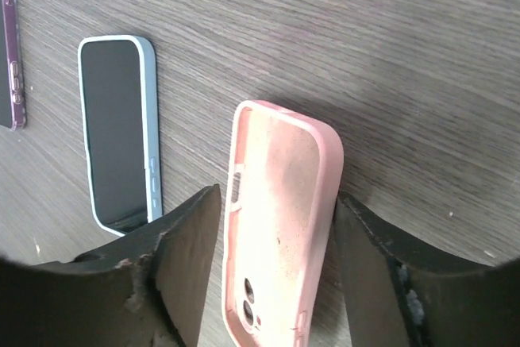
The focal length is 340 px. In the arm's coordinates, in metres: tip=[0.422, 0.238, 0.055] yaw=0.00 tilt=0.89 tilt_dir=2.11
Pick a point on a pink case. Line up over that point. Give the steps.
Pink case: pixel (286, 162)
Where the gripper would land: (294, 188)
Error right in the picture ≈ -0.005 m
Error up in the picture ≈ 0.012 m
Picture right, in the arm's axes = (cos(yaw), sin(yaw)) = (cos(0.00), sin(0.00)) = (1.000, 0.000)
Picture up, in the arm's axes = (-sin(yaw), cos(yaw)) = (0.000, 1.000)
Move = error right × picture right + error up × picture up = -0.005 × (1.000, 0.000) + 0.012 × (0.000, 1.000) = (-0.005, 0.012) m
Goal = tip + move = (0.422, 0.238) + (-0.005, 0.012) = (0.417, 0.250) m
Length of the move = √((-0.005)² + 0.012²) = 0.013 m
Lined up before the move (within 0.02 m)? 0.013 < 0.02, so yes
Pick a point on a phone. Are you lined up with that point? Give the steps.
Phone: pixel (117, 60)
Where the gripper would land: (294, 188)
Error right in the picture ≈ -0.147 m
Error up in the picture ≈ 0.069 m
Picture right, in the arm's axes = (cos(yaw), sin(yaw)) = (cos(0.00), sin(0.00)) = (1.000, 0.000)
Picture up, in the arm's axes = (-sin(yaw), cos(yaw)) = (0.000, 1.000)
Move = error right × picture right + error up × picture up = -0.147 × (1.000, 0.000) + 0.069 × (0.000, 1.000) = (-0.147, 0.069) m
Goal = tip + move = (0.422, 0.238) + (-0.147, 0.069) = (0.275, 0.307) m
Length of the move = √((-0.147)² + 0.069²) = 0.162 m
Lined up (within 0.02 m)? 0.162 ≥ 0.02, so no
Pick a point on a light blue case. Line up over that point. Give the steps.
Light blue case: pixel (145, 49)
Where the gripper would land: (294, 188)
Error right in the picture ≈ -0.120 m
Error up in the picture ≈ 0.075 m
Picture right, in the arm's axes = (cos(yaw), sin(yaw)) = (cos(0.00), sin(0.00)) = (1.000, 0.000)
Picture up, in the arm's axes = (-sin(yaw), cos(yaw)) = (0.000, 1.000)
Move = error right × picture right + error up × picture up = -0.120 × (1.000, 0.000) + 0.075 × (0.000, 1.000) = (-0.120, 0.075) m
Goal = tip + move = (0.422, 0.238) + (-0.120, 0.075) = (0.302, 0.313) m
Length of the move = √((-0.120)² + 0.075²) = 0.142 m
Lined up before the move (within 0.02 m)? 0.142 ≥ 0.02, so no
